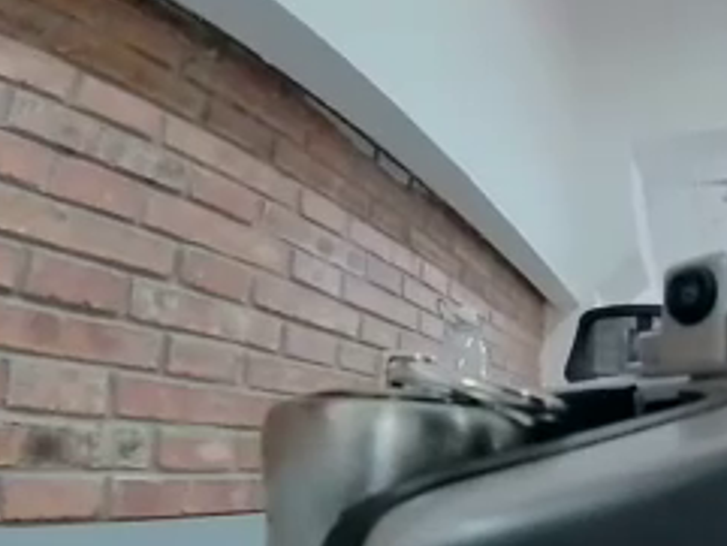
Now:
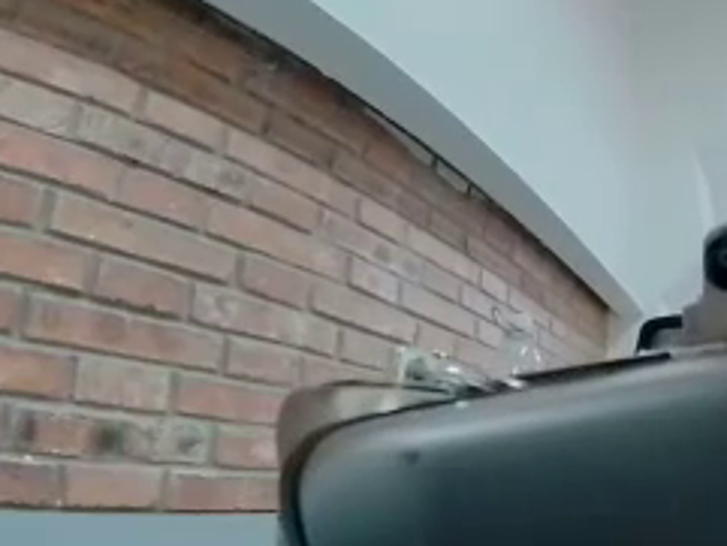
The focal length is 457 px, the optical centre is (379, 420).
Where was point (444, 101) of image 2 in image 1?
[388, 92]
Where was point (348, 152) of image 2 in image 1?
[289, 141]
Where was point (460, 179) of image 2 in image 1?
[401, 171]
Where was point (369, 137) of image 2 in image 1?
[311, 127]
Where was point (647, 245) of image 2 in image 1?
[583, 243]
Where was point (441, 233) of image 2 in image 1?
[383, 226]
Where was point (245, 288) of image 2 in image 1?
[185, 282]
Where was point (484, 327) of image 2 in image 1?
[426, 319]
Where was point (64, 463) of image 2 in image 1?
[0, 474]
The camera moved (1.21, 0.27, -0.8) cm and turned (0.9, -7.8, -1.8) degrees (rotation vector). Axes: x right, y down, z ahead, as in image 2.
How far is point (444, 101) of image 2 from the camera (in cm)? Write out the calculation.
Match in image 1: (388, 92)
Lens distortion: too large to triangulate
Estimated depth ≈ 62.0 cm
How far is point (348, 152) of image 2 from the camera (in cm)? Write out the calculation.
Match in image 1: (289, 141)
Lens distortion: too large to triangulate
Estimated depth ≈ 66.2 cm
